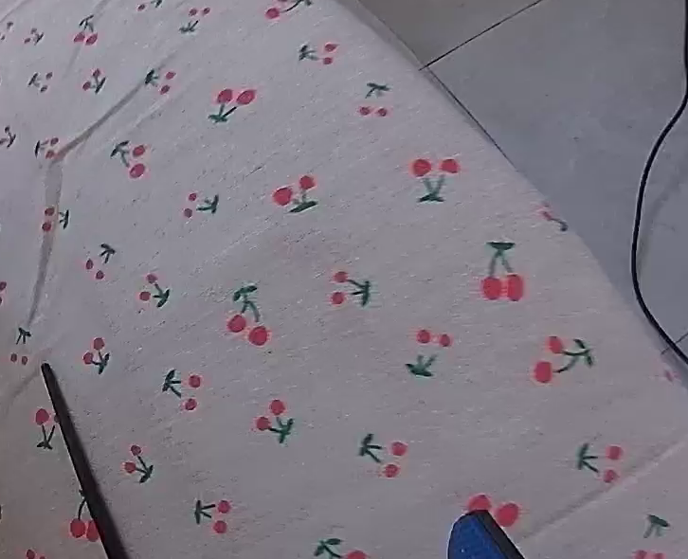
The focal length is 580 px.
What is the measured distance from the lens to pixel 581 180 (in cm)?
43.4

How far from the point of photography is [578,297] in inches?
6.18

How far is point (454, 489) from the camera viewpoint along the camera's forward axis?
150mm

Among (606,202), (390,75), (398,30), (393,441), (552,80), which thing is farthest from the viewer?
(398,30)

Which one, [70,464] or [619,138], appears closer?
[70,464]

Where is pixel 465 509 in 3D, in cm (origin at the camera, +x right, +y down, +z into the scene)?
(3.5, 6.0, 14.8)

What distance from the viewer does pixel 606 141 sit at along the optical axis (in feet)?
1.44

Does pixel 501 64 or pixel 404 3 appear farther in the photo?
pixel 404 3

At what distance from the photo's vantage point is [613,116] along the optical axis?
442 mm

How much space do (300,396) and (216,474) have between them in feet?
0.11

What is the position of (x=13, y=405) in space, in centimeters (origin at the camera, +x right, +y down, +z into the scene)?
(-11.8, 4.4, 18.3)

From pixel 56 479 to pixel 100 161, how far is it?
0.387 feet

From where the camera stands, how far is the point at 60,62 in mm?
223

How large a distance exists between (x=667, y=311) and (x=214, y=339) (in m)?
0.36

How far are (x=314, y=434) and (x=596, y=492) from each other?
0.08 meters

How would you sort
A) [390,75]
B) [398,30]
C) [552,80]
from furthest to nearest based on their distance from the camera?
1. [398,30]
2. [552,80]
3. [390,75]

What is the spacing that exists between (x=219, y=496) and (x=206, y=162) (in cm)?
10.9

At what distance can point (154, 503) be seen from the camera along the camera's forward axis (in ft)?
0.54

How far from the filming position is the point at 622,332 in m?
0.15

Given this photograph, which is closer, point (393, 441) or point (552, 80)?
point (393, 441)

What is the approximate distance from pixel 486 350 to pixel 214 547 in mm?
97

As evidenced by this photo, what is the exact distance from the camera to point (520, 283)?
0.528ft

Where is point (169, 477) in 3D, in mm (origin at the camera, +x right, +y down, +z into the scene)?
(-53, 61, 166)
